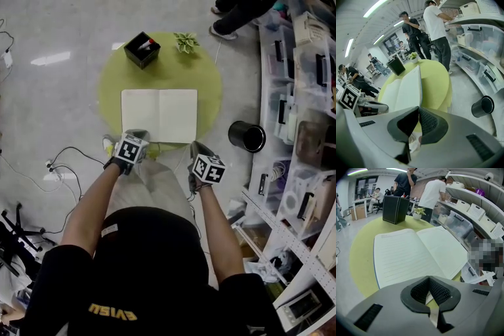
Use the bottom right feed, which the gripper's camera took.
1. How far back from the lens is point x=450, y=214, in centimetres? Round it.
63 cm or so.
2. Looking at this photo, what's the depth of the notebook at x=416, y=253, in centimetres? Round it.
Close to 13 cm.
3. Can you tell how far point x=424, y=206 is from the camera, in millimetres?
Roughly 689 mm from the viewpoint.
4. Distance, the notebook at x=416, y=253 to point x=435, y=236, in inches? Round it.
Around 5 in.
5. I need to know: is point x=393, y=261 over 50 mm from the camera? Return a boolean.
True
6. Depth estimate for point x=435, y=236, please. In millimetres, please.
Roughly 195 mm from the viewpoint.
